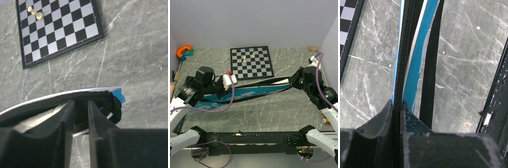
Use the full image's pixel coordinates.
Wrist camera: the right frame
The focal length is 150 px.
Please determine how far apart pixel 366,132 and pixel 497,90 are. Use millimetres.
roughly 373 millimetres
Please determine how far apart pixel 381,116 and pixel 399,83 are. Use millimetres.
roughly 30 millimetres
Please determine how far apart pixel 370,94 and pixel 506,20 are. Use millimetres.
roughly 393 millimetres
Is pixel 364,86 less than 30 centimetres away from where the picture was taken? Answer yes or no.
no
